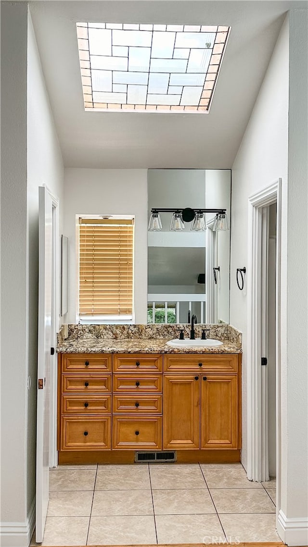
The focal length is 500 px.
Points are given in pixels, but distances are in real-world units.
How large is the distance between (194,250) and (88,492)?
2180 mm

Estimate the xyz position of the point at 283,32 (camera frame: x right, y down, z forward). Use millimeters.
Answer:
(750, -1396, 2889)

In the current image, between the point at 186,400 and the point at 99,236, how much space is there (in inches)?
64.9

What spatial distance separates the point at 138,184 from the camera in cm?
449

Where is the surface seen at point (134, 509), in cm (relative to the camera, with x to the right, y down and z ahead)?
(-13, 149, 315)

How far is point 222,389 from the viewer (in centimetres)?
393

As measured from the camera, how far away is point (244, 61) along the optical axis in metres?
3.21

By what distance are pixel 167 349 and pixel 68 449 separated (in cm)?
109

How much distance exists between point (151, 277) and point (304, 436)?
210 cm

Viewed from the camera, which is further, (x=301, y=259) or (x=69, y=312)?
(x=69, y=312)

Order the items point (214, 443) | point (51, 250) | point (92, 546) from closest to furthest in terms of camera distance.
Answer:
point (92, 546) → point (51, 250) → point (214, 443)

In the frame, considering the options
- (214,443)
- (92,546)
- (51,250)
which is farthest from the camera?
(214,443)

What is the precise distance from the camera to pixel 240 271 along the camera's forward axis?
395 centimetres

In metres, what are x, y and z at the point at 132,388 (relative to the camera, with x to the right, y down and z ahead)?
(-0.17, 0.90, 3.91)

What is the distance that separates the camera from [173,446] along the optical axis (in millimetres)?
3887

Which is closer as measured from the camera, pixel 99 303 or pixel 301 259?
pixel 301 259

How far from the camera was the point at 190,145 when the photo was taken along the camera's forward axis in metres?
4.15

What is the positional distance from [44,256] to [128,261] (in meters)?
1.79

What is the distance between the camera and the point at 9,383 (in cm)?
275

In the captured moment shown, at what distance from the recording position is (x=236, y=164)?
4.27 meters

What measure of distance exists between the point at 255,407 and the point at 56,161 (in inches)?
95.2

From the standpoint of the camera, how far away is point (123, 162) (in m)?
4.37

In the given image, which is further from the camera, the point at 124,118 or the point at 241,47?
the point at 124,118
